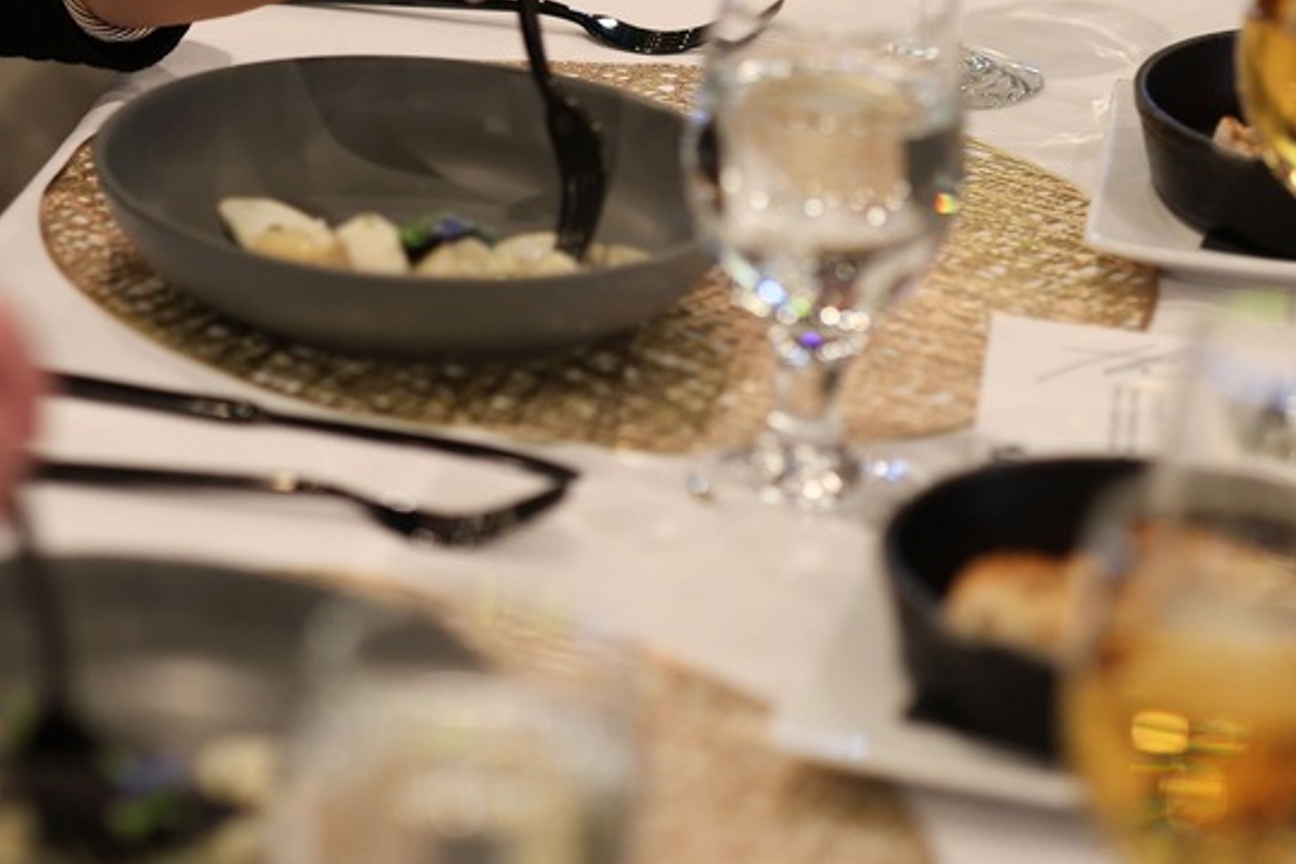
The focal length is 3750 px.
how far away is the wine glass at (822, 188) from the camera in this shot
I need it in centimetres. ~111.2 cm
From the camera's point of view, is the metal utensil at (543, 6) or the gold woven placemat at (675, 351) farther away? the metal utensil
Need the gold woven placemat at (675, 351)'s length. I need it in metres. ~0.345 m
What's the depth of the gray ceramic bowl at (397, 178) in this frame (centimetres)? ~135.1 cm
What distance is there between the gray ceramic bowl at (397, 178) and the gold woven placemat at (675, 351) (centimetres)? ~16.0 cm
